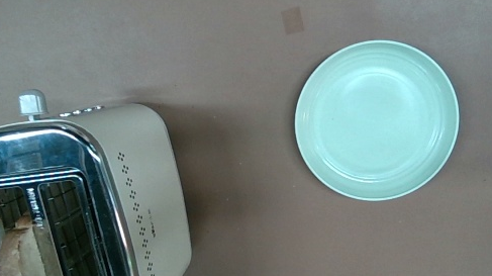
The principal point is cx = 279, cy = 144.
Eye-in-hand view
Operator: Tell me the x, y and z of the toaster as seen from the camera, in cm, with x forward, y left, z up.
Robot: 34.8, 17.0, -2.5
